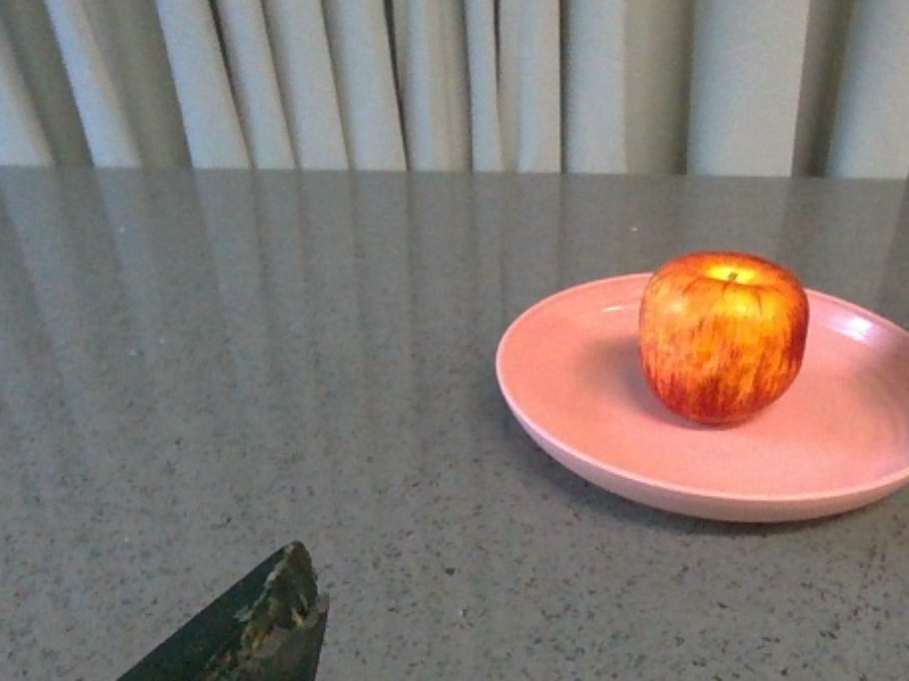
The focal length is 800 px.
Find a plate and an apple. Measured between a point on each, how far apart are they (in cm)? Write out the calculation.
Plate: at (866, 419), depth ≈ 34.2 cm
Apple: at (725, 316), depth ≈ 30.1 cm
Difference in the image plane ≈ 8.1 cm
Depth difference = 34.2 − 30.1 = 4.1 cm
Total distance = √(difference in the image plane² + depth difference²) = √(8.1² + 4.1²) = 9.1 cm
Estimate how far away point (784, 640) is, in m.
0.240
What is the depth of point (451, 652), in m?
0.235
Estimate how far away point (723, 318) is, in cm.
30.1
